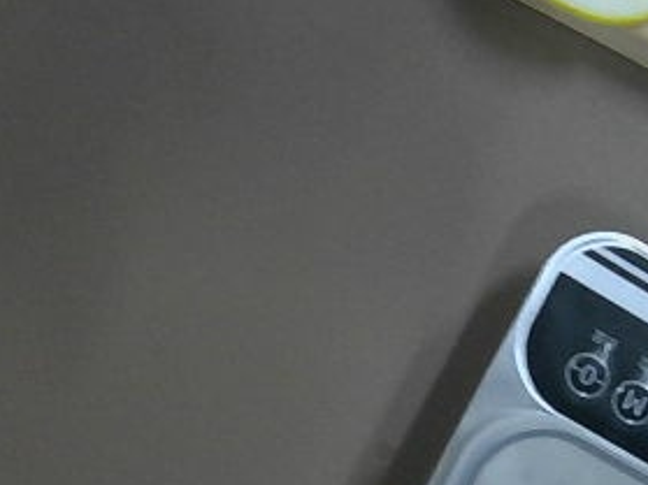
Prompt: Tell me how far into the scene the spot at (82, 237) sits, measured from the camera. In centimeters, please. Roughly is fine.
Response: 29 cm

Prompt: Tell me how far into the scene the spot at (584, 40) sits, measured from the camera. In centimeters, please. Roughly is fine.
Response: 31 cm

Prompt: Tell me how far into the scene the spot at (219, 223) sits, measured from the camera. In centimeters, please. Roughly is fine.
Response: 30 cm

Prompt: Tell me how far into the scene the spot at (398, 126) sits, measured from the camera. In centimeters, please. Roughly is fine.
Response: 31 cm

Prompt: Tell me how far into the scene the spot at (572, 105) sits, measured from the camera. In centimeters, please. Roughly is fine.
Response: 31 cm

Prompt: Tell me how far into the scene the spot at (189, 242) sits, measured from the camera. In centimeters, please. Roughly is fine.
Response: 30 cm

